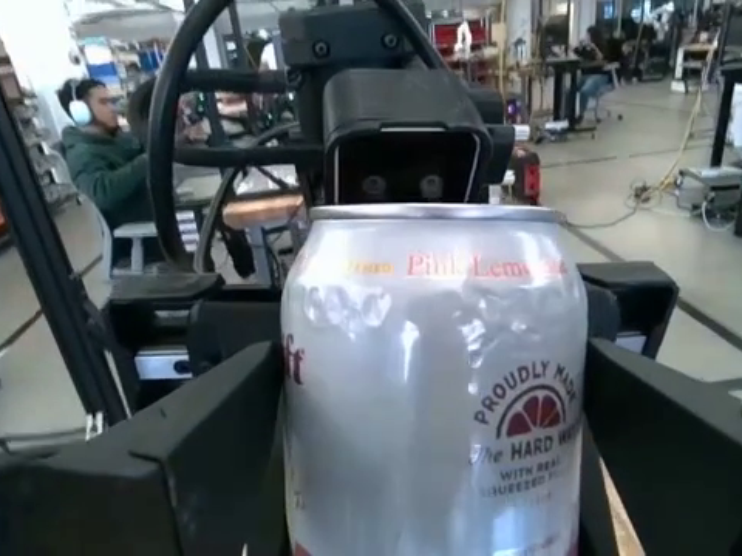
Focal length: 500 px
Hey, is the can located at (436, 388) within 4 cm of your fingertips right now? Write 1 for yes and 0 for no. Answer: 1
